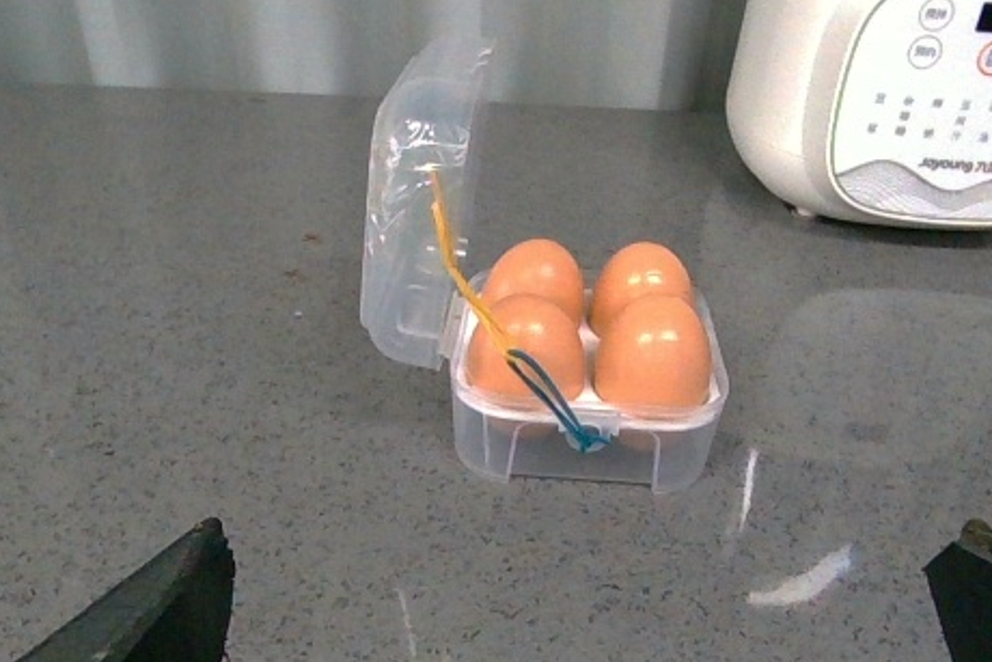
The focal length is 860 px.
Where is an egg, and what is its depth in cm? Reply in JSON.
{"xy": [538, 266], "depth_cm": 32.8}
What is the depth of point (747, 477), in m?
0.321
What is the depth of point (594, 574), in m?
0.276
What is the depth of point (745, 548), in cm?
28.8
